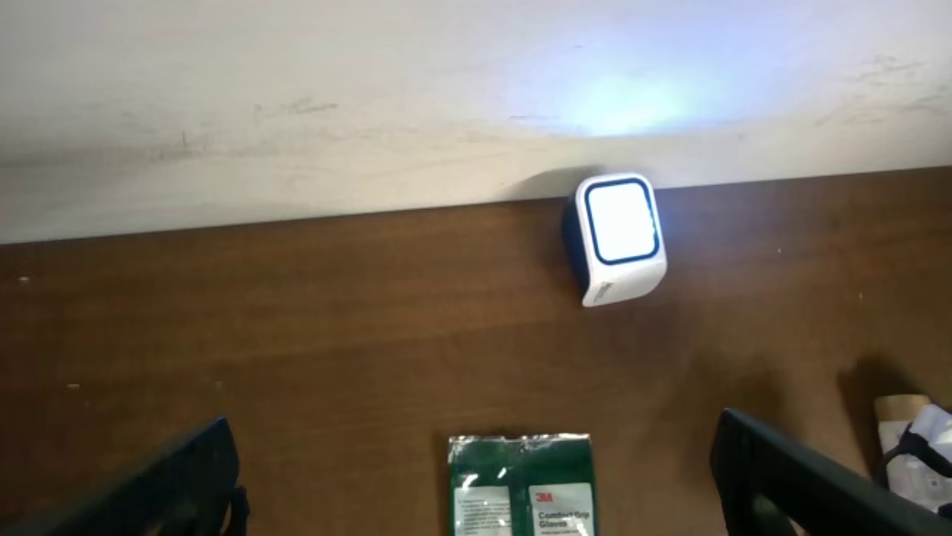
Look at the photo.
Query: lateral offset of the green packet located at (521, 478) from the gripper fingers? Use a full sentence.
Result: The lateral shift required before the jaws line up with the green packet located at (521, 478) is 4.0 cm to the right.
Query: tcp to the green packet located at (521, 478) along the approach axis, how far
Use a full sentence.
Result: The forward distance from the fingertips along the approach axis to the green packet located at (521, 478) is 25.1 cm.
